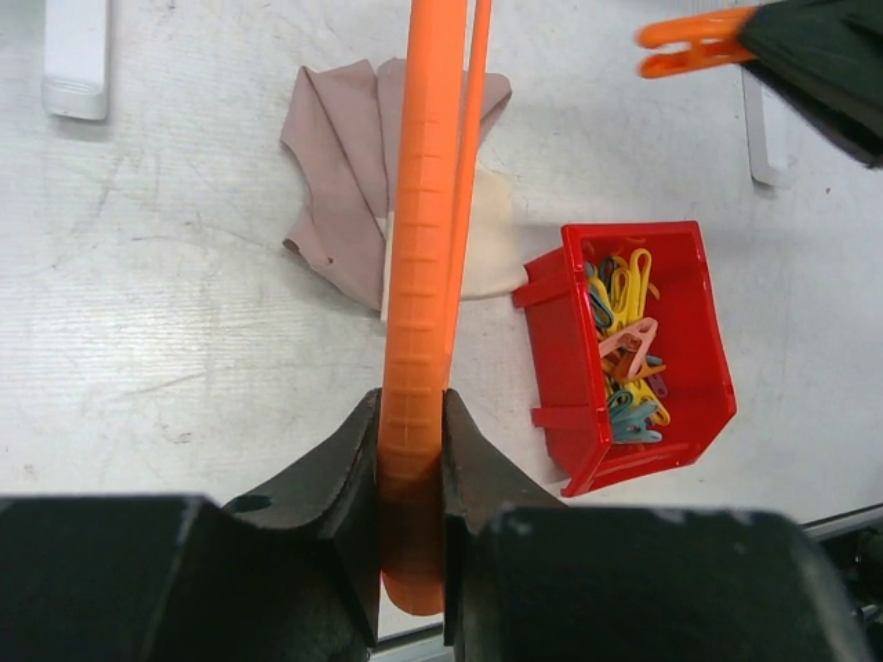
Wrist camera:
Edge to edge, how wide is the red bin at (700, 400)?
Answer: 13 cm.
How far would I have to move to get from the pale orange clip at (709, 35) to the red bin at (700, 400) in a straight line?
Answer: 25 cm.
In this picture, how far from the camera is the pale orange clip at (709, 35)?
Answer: 23 cm.
